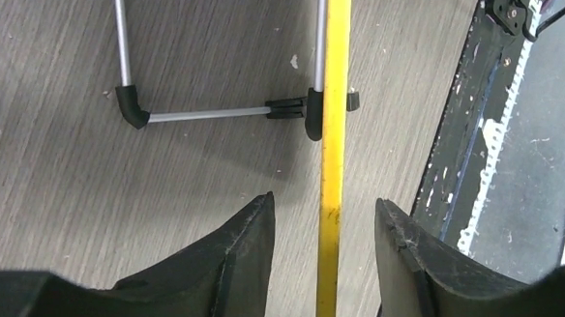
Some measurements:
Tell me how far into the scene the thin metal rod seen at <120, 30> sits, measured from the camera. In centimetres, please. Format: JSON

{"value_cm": 23.4}

